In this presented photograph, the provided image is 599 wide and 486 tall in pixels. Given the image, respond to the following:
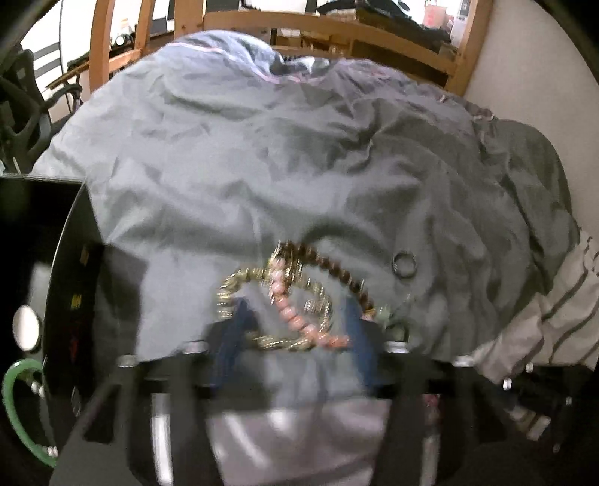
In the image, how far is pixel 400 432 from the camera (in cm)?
4.0

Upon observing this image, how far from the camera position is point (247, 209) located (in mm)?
151

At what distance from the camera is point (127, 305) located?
10.7cm

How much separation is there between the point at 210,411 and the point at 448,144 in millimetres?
341

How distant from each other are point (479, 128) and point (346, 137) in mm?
322

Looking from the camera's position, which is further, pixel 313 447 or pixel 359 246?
pixel 359 246

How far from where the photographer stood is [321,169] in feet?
0.705

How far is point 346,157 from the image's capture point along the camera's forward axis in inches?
9.02

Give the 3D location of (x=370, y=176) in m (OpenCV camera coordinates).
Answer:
(0.073, -0.073, 0.215)

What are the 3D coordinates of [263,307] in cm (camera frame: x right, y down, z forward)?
(-2.0, 3.4, 12.9)

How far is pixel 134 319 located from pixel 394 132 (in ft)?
1.014

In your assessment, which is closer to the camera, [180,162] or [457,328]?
[457,328]

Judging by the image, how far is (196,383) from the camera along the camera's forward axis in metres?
0.062

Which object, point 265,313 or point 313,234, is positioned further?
point 313,234

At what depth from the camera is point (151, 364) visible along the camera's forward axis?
0.068m

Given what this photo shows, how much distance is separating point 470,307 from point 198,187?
227 millimetres

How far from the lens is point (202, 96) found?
0.210 m
